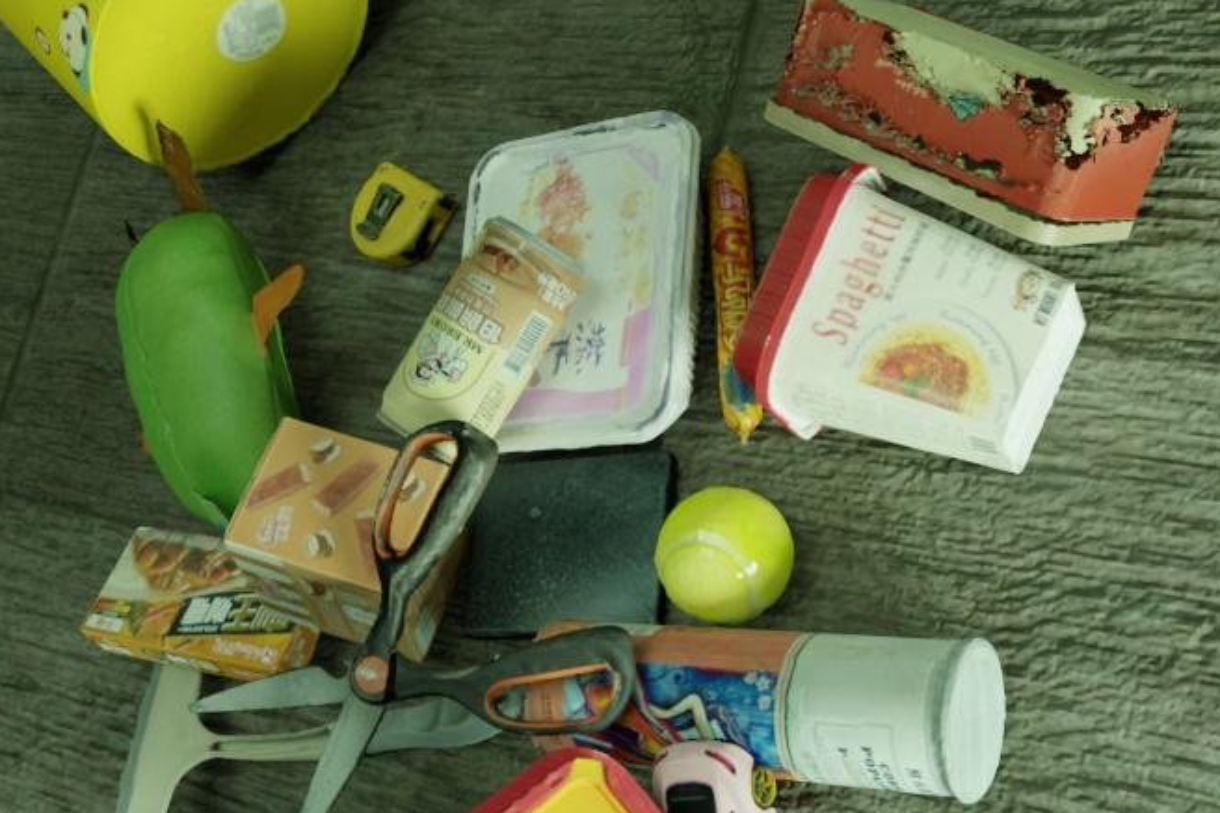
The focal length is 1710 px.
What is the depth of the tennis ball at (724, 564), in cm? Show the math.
Edge pixels: (654, 555), (795, 555)
Real size parallel to the image plane ~ 6.7 cm
Size in the image = 795 - 654 = 141 px
Distance from the camera = focal length * real size / size in the image = 1710 * 6.7 / 141 = 81.3 cm
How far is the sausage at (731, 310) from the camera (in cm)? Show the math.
Edge pixels: (724, 150), (744, 438)
Real size parallel to the image plane ~ 14.7 cm
Size in the image = sqrt((744 - 724)**2 + (438 - 150)**2) = 289 px
Distance from the camera = focal length * real size / size in the image = 1710 * 14.7 / 289 = 87.0 cm
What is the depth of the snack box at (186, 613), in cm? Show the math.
Edge pixels: (100, 590), (319, 635)
Real size parallel to the image plane ~ 12.8 cm
Size in the image = sqrt((319 - 100)**2 + (635 - 590)**2) = 224 px
Distance from the camera = focal length * real size / size in the image = 1710 * 12.8 / 224 = 97.7 cm
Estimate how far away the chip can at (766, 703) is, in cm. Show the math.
Edge pixels: (577, 739), (988, 791)
Real size parallel to the image plane ~ 19.0 cm
Size in the image = sqrt((988 - 577)**2 + (791 - 739)**2) = 414 px
Distance from the camera = focal length * real size / size in the image = 1710 * 19.0 / 414 = 78.5 cm
